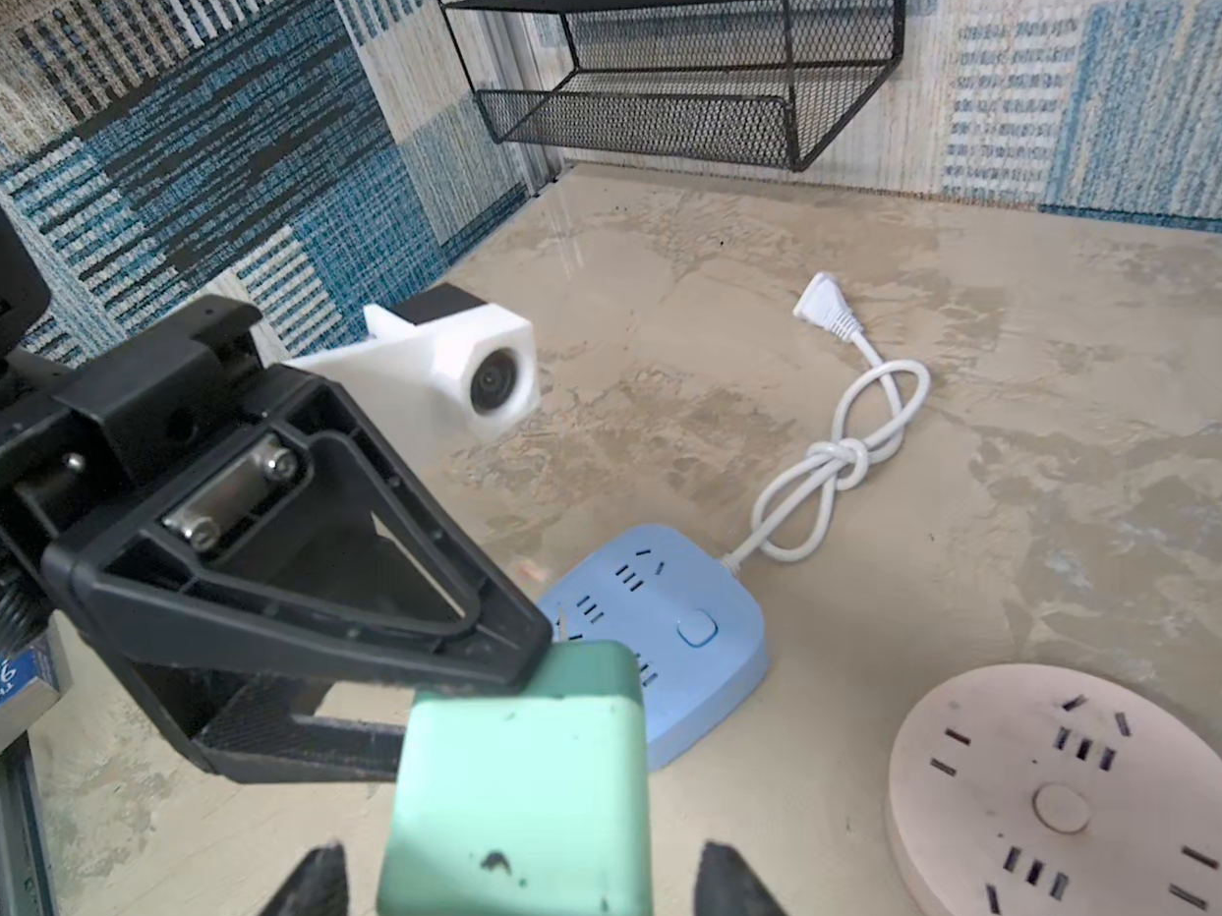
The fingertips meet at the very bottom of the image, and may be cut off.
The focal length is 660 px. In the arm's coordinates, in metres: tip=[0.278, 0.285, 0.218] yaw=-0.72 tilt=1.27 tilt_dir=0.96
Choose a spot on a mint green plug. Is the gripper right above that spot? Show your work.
Mint green plug: at (517, 809)
Where the gripper would land: (524, 894)
Gap right in the picture ≈ -0.001 m
Gap up in the picture ≈ 0.010 m
Picture right, in the arm's axes = (cos(yaw), sin(yaw)) = (cos(-0.72), sin(-0.72)) = (0.752, -0.659)
Picture up, in the arm's axes = (-sin(yaw), cos(yaw)) = (0.659, 0.752)
Move = gap right * picture right + gap up * picture up = -0.001 * (0.752, -0.659) + 0.010 * (0.659, 0.752) = (0.006, 0.008) m
Target = tip + move = (0.278, 0.285) + (0.006, 0.008) = (0.284, 0.293) m
Distance to move = sqrt(0.006^2 + 0.008^2) = 0.010 m
Lined up (within 0.02 m)? 0.010 < 0.02, so yes
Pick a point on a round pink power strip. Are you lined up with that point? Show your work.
Round pink power strip: at (1068, 829)
Where the gripper would land: (524, 894)
Gap right in the picture ≈ 0.128 m
Gap up in the picture ≈ 0.055 m
Picture right, in the arm's axes = (cos(yaw), sin(yaw)) = (cos(-0.72), sin(-0.72)) = (0.752, -0.659)
Picture up, in the arm's axes = (-sin(yaw), cos(yaw)) = (0.659, 0.752)
Move = gap right * picture right + gap up * picture up = 0.128 * (0.752, -0.659) + 0.055 * (0.659, 0.752) = (0.133, -0.043) m
Target = tip + move = (0.278, 0.285) + (0.133, -0.043) = (0.411, 0.242) m
Distance to move = sqrt(0.133^2 + (-0.043)^2) = 0.140 m
Lined up (within 0.02 m)? 0.140 >= 0.02, so no
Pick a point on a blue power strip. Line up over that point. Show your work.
Blue power strip: at (660, 625)
Where the gripper would land: (524, 894)
Gap right in the picture ≈ 0.009 m
Gap up in the picture ≈ 0.155 m
Picture right, in the arm's axes = (cos(yaw), sin(yaw)) = (cos(-0.72), sin(-0.72)) = (0.752, -0.659)
Picture up, in the arm's axes = (-sin(yaw), cos(yaw)) = (0.659, 0.752)
Move = gap right * picture right + gap up * picture up = 0.009 * (0.752, -0.659) + 0.155 * (0.659, 0.752) = (0.109, 0.111) m
Target = tip + move = (0.278, 0.285) + (0.109, 0.111) = (0.387, 0.396) m
Distance to move = sqrt(0.109^2 + 0.111^2) = 0.156 m
Lined up to begin with (within 0.02 m)? 0.156 >= 0.02, so no
